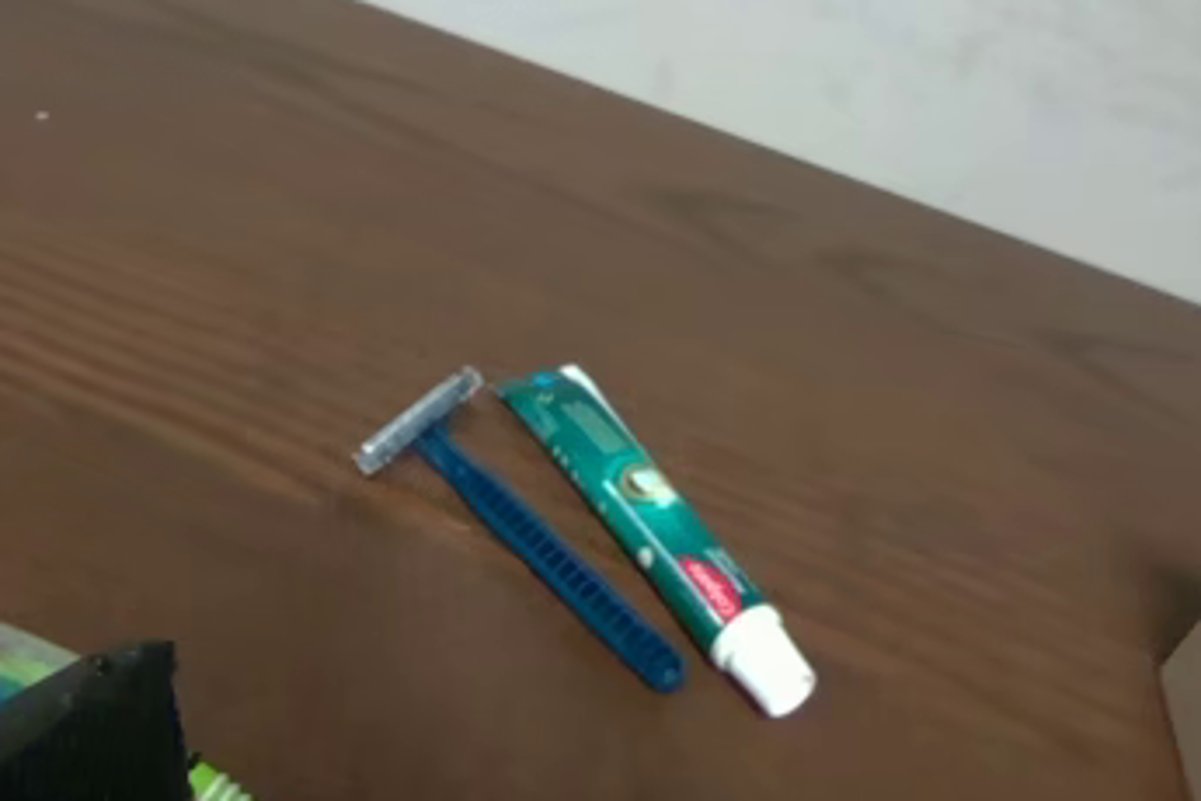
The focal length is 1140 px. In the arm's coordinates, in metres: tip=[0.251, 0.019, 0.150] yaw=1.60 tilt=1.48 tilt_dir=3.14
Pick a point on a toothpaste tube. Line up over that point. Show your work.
Toothpaste tube: pixel (649, 517)
Where the gripper would land: below the image
Error right in the image ≈ 0.036 m
Error up in the image ≈ 0.184 m
Image right, in the arm's axes = (cos(yaw), sin(yaw)) = (cos(1.60), sin(1.60)) = (-0.029, 1.000)
Image up, in the arm's axes = (-sin(yaw), cos(yaw)) = (-1.000, -0.029)
Move = error right × image right + error up × image up = 0.036 × (-0.029, 1.000) + 0.184 × (-1.000, -0.029) = (-0.185, 0.031) m
New position = tip + move = (0.251, 0.019) + (-0.185, 0.031) = (0.066, 0.050) m
Length of the move = √((-0.185)² + 0.031²) = 0.188 m
Lined up before the move (within 0.02 m)? 0.188 ≥ 0.02, so no
